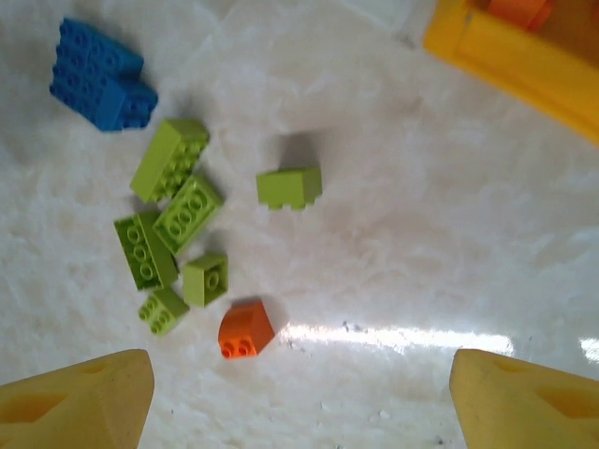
(1) The orange-yellow bin near (x=515, y=56) should sit in the middle of the final image. Trimming is not allowed, only adding canvas: which side, right or left?
Solution: right
(2) In photo terms, if a rope tied to the green bricks near (x=173, y=215) is pulled rightwards, does the green bricks near (x=173, y=215) move away from the centre or toward the centre?
Solution: toward the centre
(3) If the photo is trimmed a little at a time from the bottom, which of the green bricks near (x=173, y=215) or the orange brick near (x=245, y=329) gets cut off first?
Solution: the orange brick
